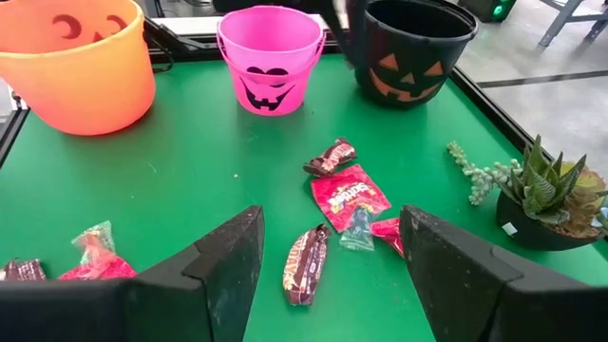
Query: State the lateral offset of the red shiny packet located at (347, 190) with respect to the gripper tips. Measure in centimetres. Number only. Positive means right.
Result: +4.5
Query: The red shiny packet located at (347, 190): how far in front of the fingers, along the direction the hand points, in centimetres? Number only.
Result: 26.2
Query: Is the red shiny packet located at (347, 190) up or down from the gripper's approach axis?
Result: down
